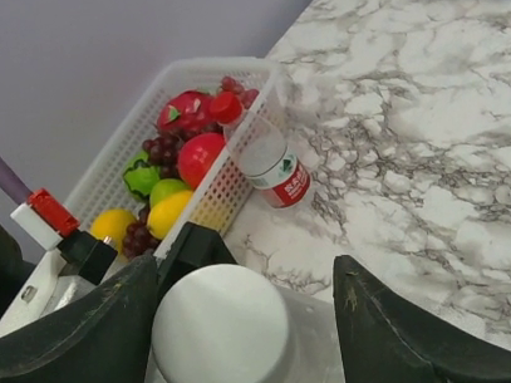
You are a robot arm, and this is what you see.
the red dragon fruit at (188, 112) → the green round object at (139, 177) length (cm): 11.6
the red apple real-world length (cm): 6.8
